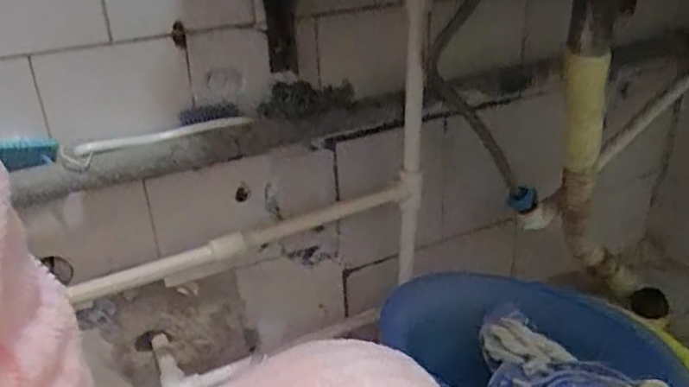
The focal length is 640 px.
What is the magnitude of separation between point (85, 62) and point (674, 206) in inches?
37.77

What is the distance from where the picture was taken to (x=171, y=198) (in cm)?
73.6

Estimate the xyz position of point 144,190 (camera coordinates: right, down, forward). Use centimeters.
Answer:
(-22.9, -0.3, 73.6)

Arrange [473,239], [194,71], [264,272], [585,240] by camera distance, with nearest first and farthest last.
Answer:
[194,71]
[264,272]
[585,240]
[473,239]

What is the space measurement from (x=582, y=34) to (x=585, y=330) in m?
0.338

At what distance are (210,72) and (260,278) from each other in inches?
11.15

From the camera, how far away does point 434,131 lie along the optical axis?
0.854m

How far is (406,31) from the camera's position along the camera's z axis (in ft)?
2.300

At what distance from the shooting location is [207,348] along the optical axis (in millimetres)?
867

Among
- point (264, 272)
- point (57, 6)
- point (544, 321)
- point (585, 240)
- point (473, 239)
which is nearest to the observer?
point (57, 6)

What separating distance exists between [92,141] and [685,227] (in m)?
0.968

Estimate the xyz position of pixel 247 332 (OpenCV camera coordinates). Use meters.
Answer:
(-0.129, 0.184, 0.853)

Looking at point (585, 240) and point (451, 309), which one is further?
point (585, 240)

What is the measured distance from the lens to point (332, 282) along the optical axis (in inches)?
34.63

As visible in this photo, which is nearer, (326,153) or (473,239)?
(326,153)

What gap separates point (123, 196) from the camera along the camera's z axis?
2.422ft

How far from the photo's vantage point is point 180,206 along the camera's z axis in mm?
735

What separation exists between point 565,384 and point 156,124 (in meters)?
0.464

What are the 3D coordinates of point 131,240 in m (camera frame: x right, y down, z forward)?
(-0.243, 0.054, 0.736)

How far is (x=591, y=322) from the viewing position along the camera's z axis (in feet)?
2.463

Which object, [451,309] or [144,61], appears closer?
[144,61]

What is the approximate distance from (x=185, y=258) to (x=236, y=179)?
0.112 meters

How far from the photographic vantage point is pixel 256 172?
30.70 inches
